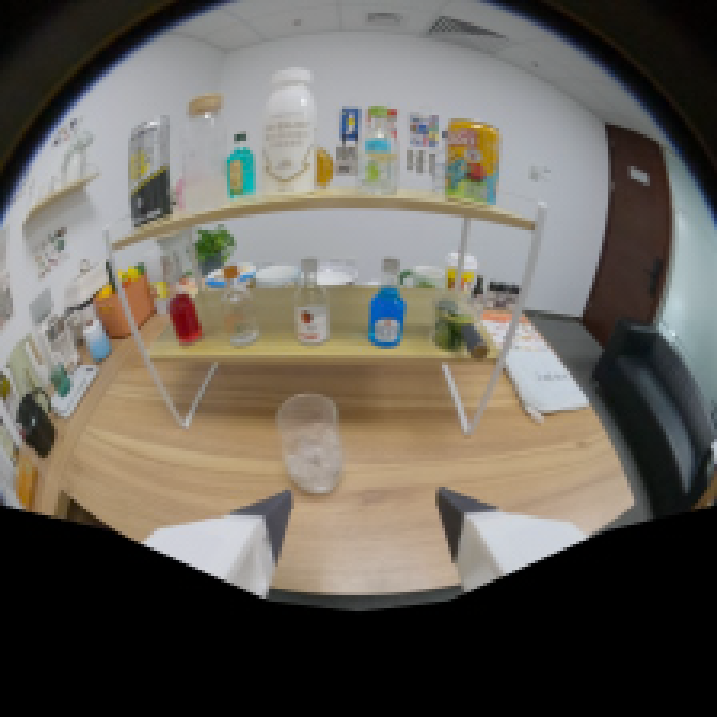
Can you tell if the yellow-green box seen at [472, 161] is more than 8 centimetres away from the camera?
yes
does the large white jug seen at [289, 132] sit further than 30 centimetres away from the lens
no
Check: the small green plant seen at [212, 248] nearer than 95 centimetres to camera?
no
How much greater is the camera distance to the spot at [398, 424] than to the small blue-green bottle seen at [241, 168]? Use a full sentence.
With the small blue-green bottle seen at [241, 168] set to zero depth, the spot at [398, 424] sits at 16.0 centimetres.
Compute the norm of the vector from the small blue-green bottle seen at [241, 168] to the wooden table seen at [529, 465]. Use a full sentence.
Taking depth into account, the small blue-green bottle seen at [241, 168] and the wooden table seen at [529, 465] are 59.9 centimetres apart.
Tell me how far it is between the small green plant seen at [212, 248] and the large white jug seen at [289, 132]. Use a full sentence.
The real-world distance between the small green plant seen at [212, 248] and the large white jug seen at [289, 132] is approximately 136.0 centimetres.
